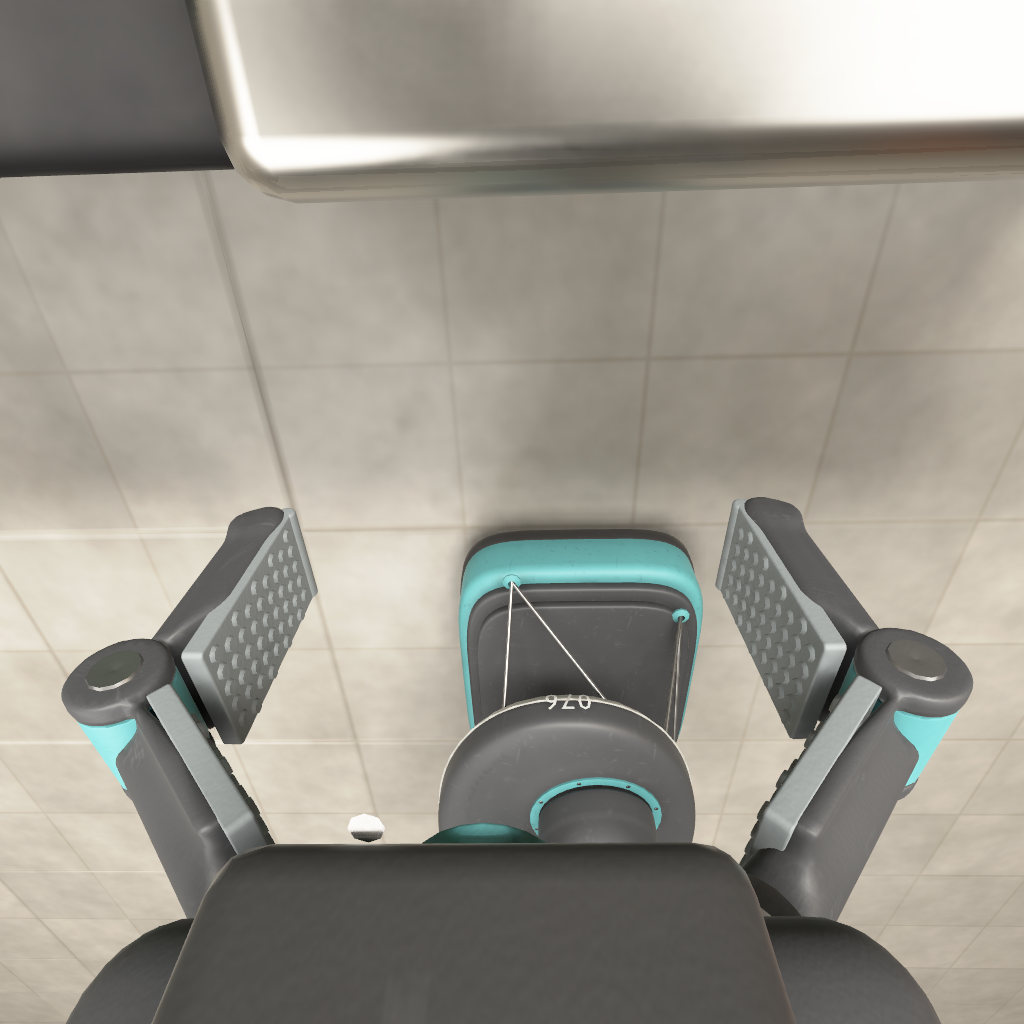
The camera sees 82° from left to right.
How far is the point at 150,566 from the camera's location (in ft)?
3.639

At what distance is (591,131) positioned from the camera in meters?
0.087

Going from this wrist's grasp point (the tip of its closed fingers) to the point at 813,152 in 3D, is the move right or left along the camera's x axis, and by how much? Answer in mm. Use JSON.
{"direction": "right", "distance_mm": 46}

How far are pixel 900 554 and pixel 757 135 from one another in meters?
1.188

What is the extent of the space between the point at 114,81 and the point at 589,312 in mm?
789

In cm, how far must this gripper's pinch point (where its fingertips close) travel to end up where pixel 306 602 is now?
5.0

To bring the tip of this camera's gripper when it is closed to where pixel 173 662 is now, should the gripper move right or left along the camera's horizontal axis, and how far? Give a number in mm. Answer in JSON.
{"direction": "left", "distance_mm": 55}

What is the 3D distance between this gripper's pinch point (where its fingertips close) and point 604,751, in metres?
0.656

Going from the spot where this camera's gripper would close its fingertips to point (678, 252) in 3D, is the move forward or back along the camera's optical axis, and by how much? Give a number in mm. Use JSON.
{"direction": "forward", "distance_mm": 663}

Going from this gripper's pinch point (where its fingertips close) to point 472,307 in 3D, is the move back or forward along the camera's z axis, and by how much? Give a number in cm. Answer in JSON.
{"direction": "forward", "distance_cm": 70.7}

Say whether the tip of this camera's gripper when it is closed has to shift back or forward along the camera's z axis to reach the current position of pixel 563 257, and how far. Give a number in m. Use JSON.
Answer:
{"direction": "forward", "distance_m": 0.669}

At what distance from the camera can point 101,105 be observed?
10.8 cm

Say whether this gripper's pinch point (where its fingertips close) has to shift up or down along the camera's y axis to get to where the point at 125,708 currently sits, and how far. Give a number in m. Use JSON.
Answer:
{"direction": "down", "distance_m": 0.021}

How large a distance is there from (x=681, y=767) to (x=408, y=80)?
2.659 feet

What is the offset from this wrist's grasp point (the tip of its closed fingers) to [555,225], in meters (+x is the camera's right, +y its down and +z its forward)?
(0.058, -0.393, 0.648)

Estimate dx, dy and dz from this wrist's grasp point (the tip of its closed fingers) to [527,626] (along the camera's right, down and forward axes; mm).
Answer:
(24, 175, 793)

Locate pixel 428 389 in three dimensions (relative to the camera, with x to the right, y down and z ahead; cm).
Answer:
(-13.1, -19.1, 91.1)

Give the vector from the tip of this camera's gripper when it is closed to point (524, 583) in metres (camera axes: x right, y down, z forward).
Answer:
(0.020, 0.107, 0.795)

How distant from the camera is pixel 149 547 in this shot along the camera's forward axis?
1.085 m

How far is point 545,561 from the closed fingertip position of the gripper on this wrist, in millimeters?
808
